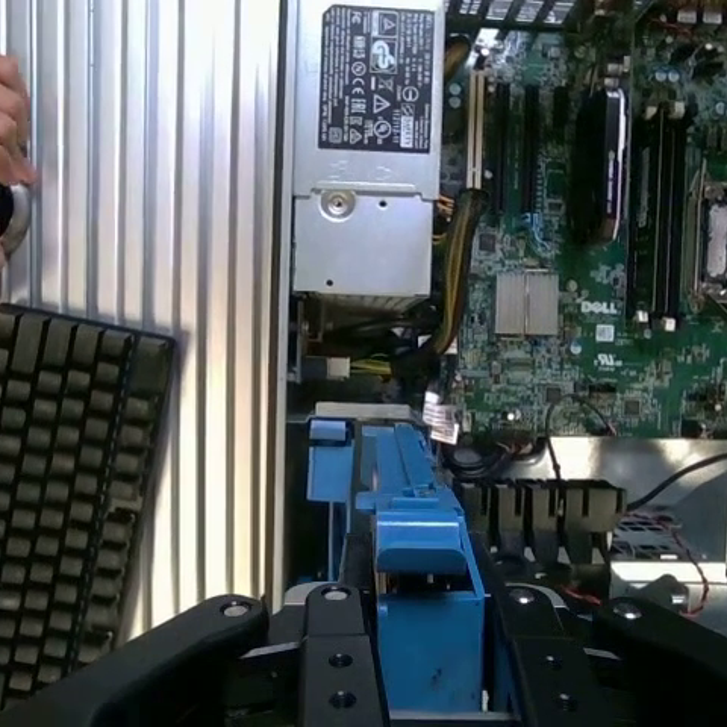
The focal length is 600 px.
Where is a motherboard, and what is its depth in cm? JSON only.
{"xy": [614, 288], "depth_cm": 42.7}
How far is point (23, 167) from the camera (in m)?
0.417
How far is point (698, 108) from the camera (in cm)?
42.2
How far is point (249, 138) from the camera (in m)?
0.435
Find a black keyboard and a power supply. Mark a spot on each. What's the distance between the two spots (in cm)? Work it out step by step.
Black keyboard: pixel (44, 515), depth ≈ 40.3 cm
Power supply: pixel (362, 168), depth ≈ 26.9 cm
Gap in the image plane ≈ 28.9 cm
Depth gap = 40.3 − 26.9 = 13.4 cm
Distance = √(gap in the image plane² + depth gap²) = √(28.9² + 13.4²) = 31.9 cm
